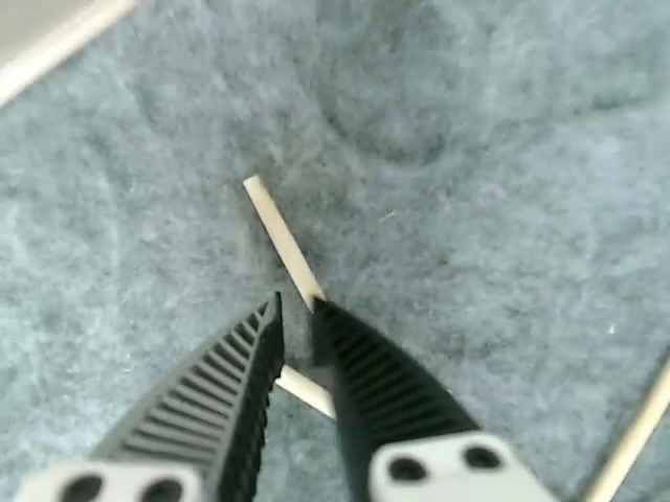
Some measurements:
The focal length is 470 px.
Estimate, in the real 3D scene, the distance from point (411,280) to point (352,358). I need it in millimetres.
41 mm

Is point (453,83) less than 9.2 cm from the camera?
no

